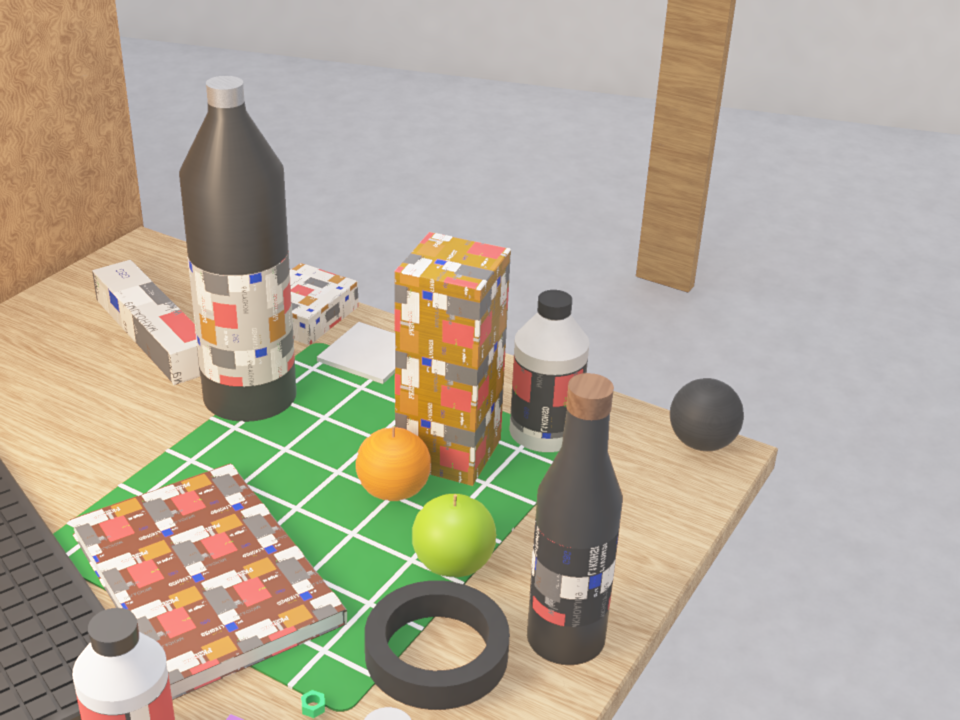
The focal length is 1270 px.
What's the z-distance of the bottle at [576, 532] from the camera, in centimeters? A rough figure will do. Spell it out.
Eighty-seven centimetres.

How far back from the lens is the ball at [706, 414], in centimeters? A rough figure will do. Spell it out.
One hundred twelve centimetres.

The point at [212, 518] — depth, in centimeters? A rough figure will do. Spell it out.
One hundred three centimetres.

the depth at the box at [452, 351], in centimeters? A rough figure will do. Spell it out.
One hundred four centimetres.

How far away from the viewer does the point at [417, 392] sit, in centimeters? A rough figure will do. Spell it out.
One hundred seven centimetres.

